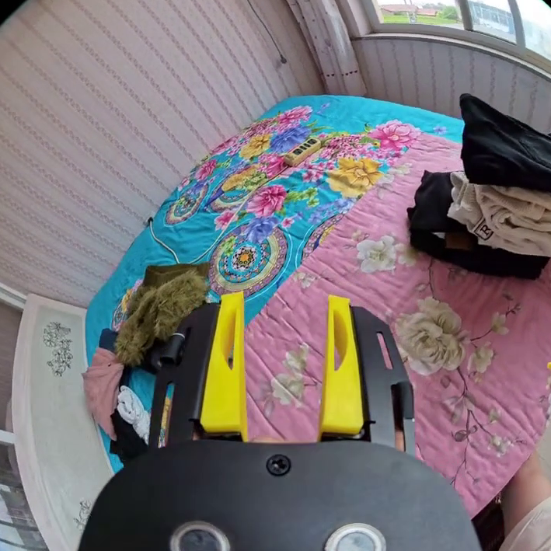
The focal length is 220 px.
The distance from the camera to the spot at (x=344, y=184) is 63.8 cm.
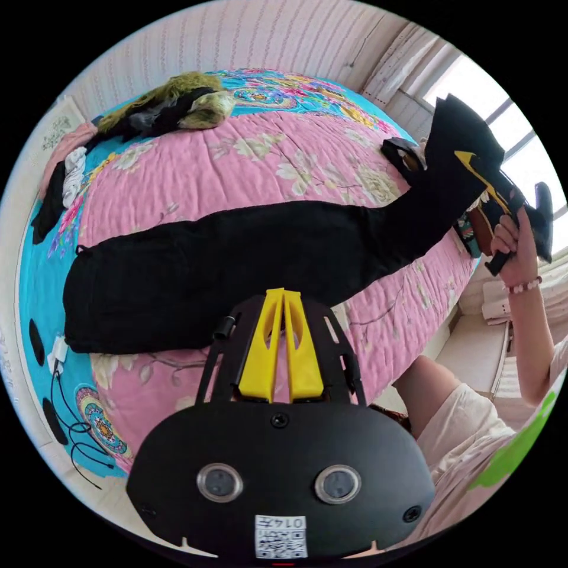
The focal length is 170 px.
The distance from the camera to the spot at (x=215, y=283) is 19.8 cm.
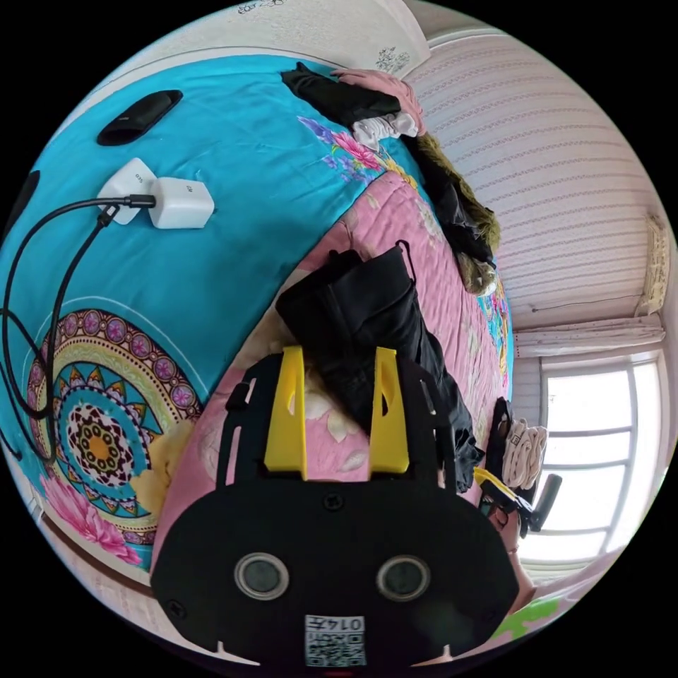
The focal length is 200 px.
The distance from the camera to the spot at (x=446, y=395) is 29.8 cm.
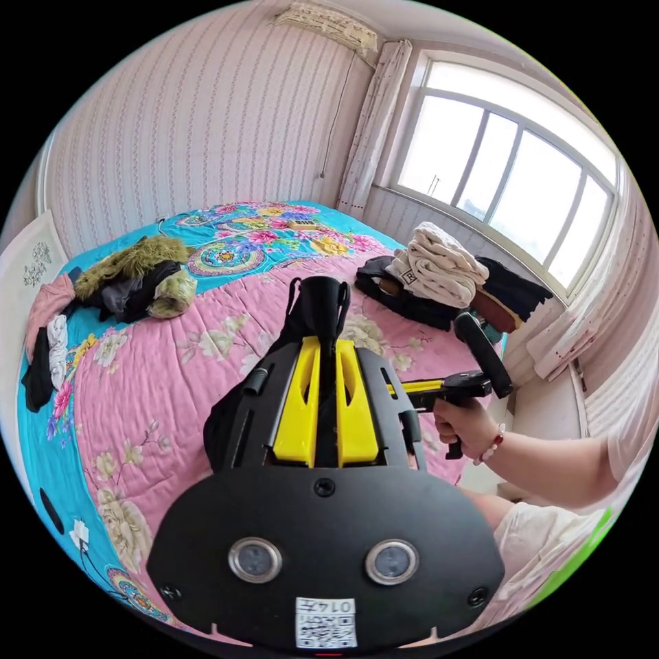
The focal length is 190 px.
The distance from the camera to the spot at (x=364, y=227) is 124.3 cm.
